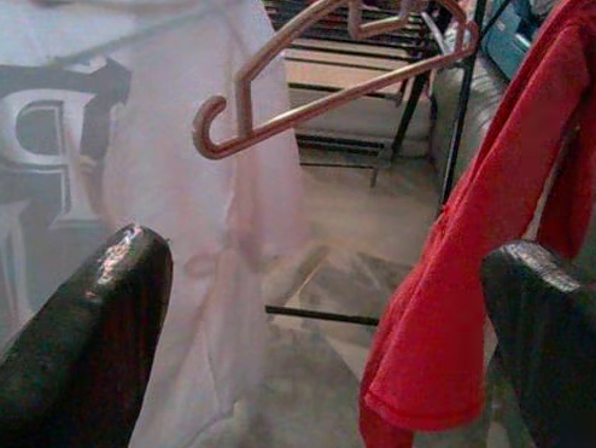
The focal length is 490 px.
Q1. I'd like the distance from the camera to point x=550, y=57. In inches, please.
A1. 13 in

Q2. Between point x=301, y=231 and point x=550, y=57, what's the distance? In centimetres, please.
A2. 40 cm

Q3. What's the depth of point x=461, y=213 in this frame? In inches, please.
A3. 15 in

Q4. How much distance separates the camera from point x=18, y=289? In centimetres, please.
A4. 40 cm

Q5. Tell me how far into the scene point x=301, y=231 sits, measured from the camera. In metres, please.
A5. 0.67 m

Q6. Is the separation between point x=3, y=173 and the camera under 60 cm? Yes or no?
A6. Yes

